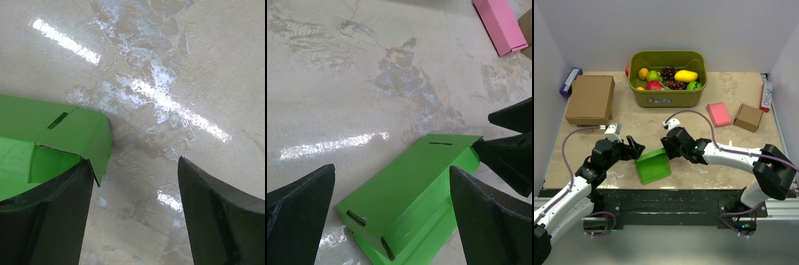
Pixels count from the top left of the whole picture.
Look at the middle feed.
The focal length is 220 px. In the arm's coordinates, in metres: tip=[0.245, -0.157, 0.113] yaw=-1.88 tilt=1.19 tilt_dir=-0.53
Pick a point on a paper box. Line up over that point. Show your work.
Paper box: at (410, 193)
Where the gripper would land: (348, 180)
Offset right in the image ≈ 0.035 m
Offset up in the image ≈ -0.014 m
Image right, in the arm's axes = (cos(yaw), sin(yaw)) = (cos(-1.88), sin(-1.88)) = (-0.304, -0.953)
Image up, in the arm's axes = (-sin(yaw), cos(yaw)) = (0.953, -0.304)
Move = offset right · image right + offset up · image up = 0.035 · (-0.304, -0.953) + (-0.014) · (0.953, -0.304) = (-0.024, -0.029) m
Goal = tip + move = (0.245, -0.157) + (-0.024, -0.029) = (0.221, -0.186) m
Distance to move = √((-0.024)² + (-0.029)²) = 0.038 m
Lined up before moving (within 0.02 m)? 0.038 ≥ 0.02, so no
